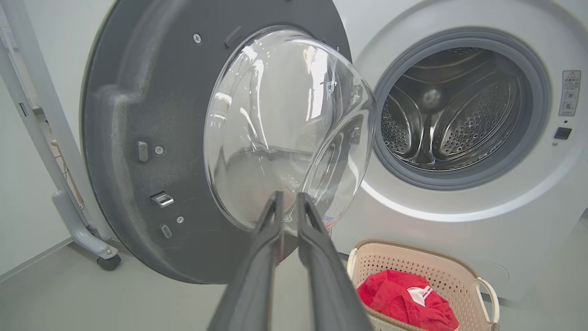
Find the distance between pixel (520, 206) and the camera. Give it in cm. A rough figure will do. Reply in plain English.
44 cm.
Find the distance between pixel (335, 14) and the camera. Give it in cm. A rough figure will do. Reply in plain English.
34 cm.
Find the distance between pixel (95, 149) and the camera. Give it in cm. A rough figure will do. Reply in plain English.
17 cm.
